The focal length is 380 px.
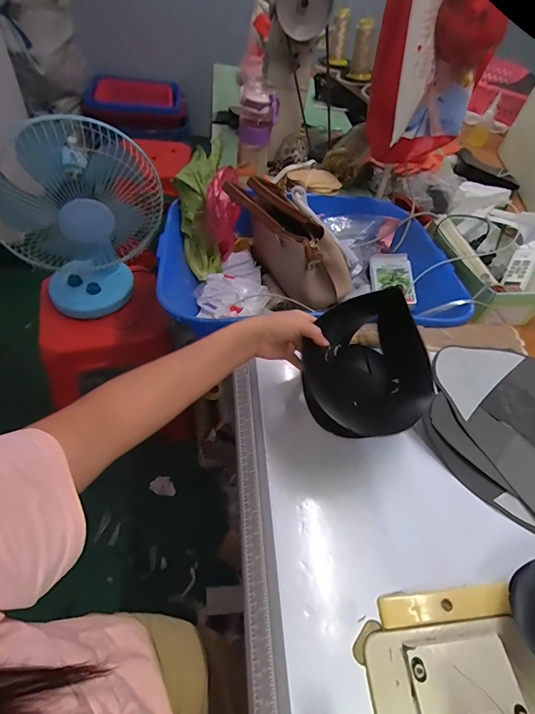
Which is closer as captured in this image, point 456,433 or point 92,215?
point 456,433

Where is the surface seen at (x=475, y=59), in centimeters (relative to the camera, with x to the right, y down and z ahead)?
(41.2, -58.7, 76.1)

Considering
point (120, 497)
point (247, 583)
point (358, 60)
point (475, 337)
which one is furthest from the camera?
point (120, 497)

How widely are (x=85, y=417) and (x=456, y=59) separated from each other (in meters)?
0.929

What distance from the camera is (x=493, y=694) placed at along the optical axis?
14.43 inches

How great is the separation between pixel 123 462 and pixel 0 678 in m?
1.048

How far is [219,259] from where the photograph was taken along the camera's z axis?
2.875 feet

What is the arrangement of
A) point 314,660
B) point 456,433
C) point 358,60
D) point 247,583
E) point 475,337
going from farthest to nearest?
point 358,60, point 475,337, point 456,433, point 247,583, point 314,660

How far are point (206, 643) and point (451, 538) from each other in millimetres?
349

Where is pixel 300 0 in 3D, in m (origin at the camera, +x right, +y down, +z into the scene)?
(0.067, -0.719, 0.777)

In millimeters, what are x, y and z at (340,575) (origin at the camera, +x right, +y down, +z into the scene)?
(84, 249, 438)

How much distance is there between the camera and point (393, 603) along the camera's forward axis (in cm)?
42.2

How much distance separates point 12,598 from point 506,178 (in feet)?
5.229

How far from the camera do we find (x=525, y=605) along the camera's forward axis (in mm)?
400

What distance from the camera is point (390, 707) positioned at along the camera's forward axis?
0.367 m

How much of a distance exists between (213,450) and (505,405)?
0.836 meters

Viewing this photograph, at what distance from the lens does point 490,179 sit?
4.184 feet

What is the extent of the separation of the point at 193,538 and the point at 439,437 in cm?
86.2

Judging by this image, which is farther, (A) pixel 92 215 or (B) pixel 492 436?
(A) pixel 92 215

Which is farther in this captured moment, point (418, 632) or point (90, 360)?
point (90, 360)

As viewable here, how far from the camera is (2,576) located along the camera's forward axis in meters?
0.220

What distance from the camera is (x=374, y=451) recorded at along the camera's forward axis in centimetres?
52.8

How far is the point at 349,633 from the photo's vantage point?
0.403 m
